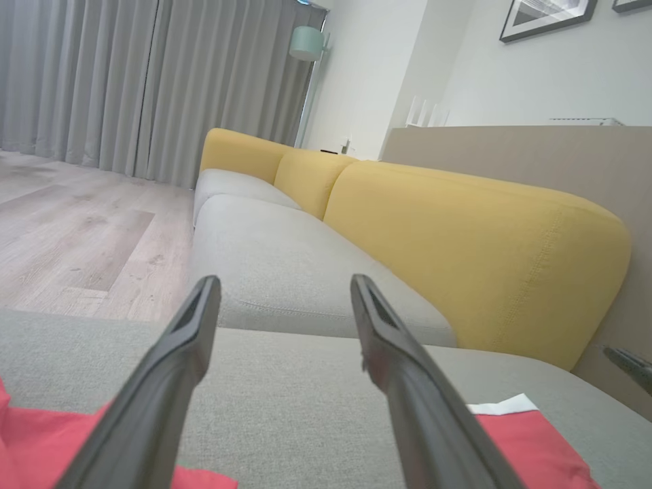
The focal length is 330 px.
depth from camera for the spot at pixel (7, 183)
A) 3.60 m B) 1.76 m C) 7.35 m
B) 1.76 m
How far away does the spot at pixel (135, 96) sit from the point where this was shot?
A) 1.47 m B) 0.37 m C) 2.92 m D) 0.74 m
C) 2.92 m
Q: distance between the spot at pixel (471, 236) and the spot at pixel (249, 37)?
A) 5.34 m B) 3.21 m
B) 3.21 m
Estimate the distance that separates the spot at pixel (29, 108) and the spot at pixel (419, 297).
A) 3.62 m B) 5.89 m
A) 3.62 m
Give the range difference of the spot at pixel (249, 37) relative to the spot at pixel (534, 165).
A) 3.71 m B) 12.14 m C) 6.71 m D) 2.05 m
D) 2.05 m
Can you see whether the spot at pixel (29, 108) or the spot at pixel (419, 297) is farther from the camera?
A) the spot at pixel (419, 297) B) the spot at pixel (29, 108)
B) the spot at pixel (29, 108)
